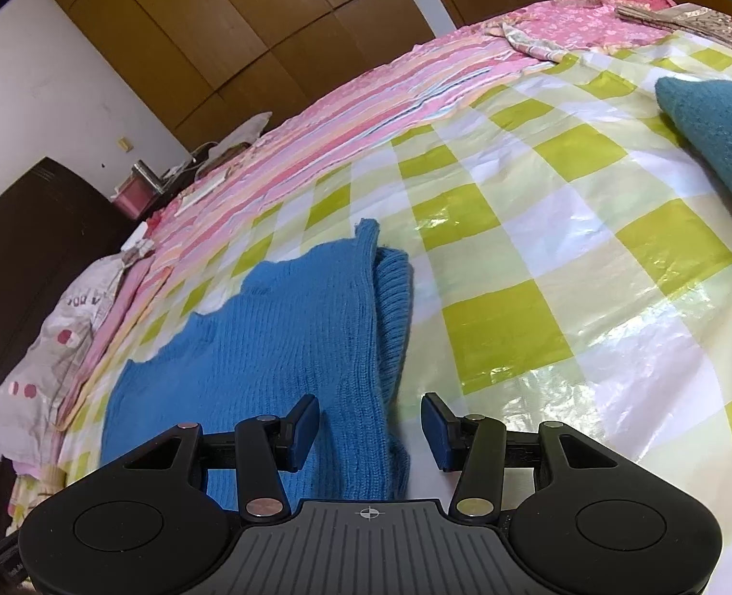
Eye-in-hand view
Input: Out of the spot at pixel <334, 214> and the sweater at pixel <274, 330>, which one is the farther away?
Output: the spot at pixel <334, 214>
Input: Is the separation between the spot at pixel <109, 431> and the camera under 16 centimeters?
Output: no
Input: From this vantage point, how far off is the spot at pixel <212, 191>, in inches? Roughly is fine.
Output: 37 inches
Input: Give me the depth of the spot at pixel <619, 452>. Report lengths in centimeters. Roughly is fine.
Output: 10 centimeters
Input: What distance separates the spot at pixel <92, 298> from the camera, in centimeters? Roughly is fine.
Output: 70 centimeters
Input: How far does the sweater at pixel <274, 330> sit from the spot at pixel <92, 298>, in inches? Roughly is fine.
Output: 30 inches
